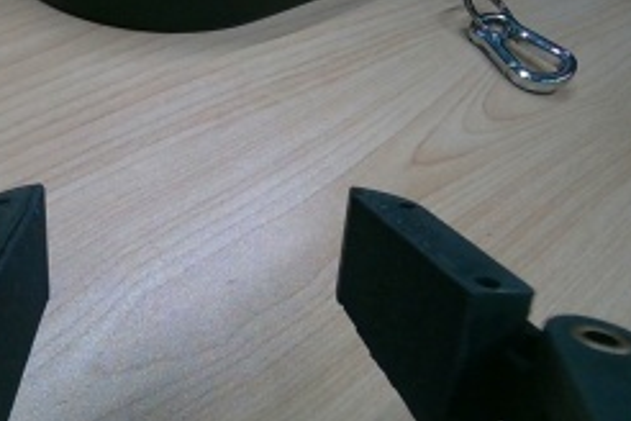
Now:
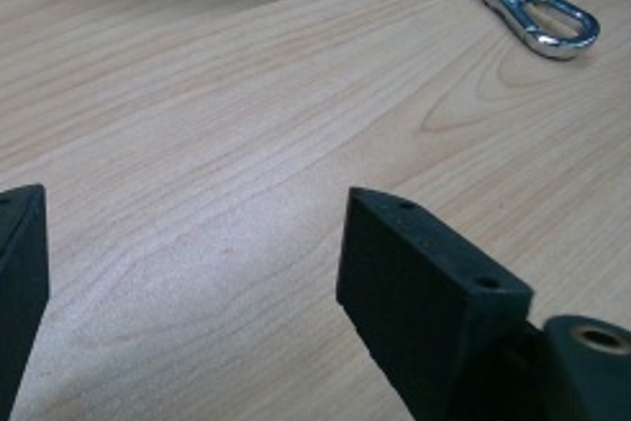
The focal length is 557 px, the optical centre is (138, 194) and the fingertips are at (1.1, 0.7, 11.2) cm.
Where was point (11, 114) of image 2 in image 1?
[24, 151]
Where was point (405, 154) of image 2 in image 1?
[398, 186]
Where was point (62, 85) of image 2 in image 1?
[72, 124]
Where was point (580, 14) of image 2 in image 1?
[558, 50]
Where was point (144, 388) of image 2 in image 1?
[157, 415]
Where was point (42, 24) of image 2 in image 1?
[51, 64]
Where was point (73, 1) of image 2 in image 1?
[79, 41]
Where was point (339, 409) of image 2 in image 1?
out of view
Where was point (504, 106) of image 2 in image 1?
[489, 139]
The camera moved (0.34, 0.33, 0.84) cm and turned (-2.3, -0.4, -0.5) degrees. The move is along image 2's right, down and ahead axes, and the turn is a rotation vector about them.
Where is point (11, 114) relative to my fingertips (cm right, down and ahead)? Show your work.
Match in image 1: (24, 151)
Lens distortion: small
Without the rotation = (24, 151) rotated by (2.3, 0.4, 0.5) degrees = (28, 128)
Shift in x = 28 - 11 = 17 px
Pixels from centre = 28 - 138 = -110 px
Depth = (focal length * move right - pixels from centre * move ahead) / shift = (557 * 0.34 - (-110) * 0.84) / 17 = (189.38 - (-92.4)) / 17 = 281.78 / 17 = 16.6 cm
Right of the camera = (x - centre x) * depth / focal length = (11 - 138) * 16.6 / 557 = -3.8 cm
Down from the camera = (y - centre y) * depth / focal length = (114 - 194) * 16.6 / 557 = -2.4 cm
Offset = (right, down, depth) - fingertips = (-3.8, -2.4, 16.6) - (1.1, 0.7, 11.2) = (-4.9, -3.1, 5.4) cm
Between the fingers? no
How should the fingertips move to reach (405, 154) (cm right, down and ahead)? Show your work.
Match in image 1: (398, 186)
Lens distortion: small
Without the rotation = (398, 186) rotated by (2.3, 0.4, 0.5) degrees = (403, 166)
Shift in y = 166 - 154 = 12 px
Pixels from centre = 166 - 194 = -28 px
Depth = (focal length * move down - pixels from centre * move ahead) / shift = (557 * 0.33 - (-28) * 0.84) / 12 = (183.81 - (-23.52)) / 12 = 207.33 / 12 = 17.3 cm
Right of the camera = (x - centre x) * depth / focal length = (405 - 138) * 17.3 / 557 = 8.3 cm
Down from the camera = (y - centre y) * depth / focal length = (154 - 194) * 17.3 / 557 = -1.2 cm
Offset = (right, down, depth) - fingertips = (8.3, -1.2, 17.3) - (1.1, 0.7, 11.2) = (7.2, -1.9, 6.1) cm
Between the fingers? no
